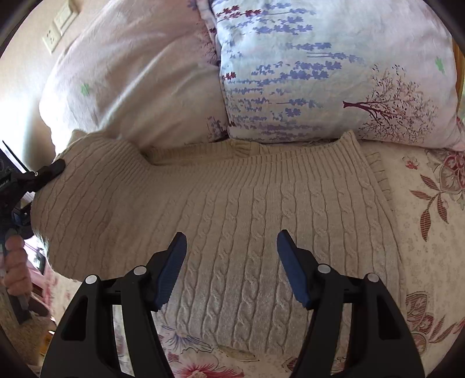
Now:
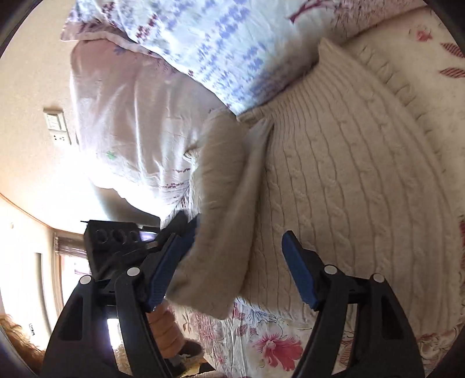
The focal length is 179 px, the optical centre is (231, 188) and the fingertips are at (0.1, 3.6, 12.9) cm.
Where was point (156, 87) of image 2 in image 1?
[187, 61]
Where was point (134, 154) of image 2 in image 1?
[107, 106]
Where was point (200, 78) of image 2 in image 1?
[235, 85]
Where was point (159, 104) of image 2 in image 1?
[174, 77]
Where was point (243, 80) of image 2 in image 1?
[271, 115]
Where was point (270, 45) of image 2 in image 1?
[316, 108]
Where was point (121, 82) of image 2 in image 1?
[165, 31]
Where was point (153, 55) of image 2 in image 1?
[210, 35]
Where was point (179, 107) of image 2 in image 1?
[188, 94]
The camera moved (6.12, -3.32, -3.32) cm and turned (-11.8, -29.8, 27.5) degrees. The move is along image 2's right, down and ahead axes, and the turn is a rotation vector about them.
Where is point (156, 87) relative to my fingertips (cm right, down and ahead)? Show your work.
Match in image 1: (187, 61)
Lens distortion: too large to triangulate
Estimated depth ≈ 20.9 cm
Right of the camera ≈ -10.7 cm
Down from the camera ≈ -14.4 cm
Offset = (right, down, depth) - fingertips = (-10.7, -14.4, 20.9) - (0.1, 3.6, 12.9) = (-10.8, -18.0, 8.0) cm
Between the fingers? no
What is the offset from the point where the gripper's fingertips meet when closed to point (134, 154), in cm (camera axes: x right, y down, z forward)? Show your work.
Match in image 1: (107, 106)
Lens distortion: too large to triangulate
Estimated depth ≈ 28.7 cm
Right of the camera ≈ -17.6 cm
Down from the camera ≈ -6.2 cm
Offset = (right, down, depth) - fingertips = (-17.6, -6.2, 28.7) - (0.1, 3.6, 12.9) = (-17.7, -9.8, 15.8) cm
Between the fingers? no
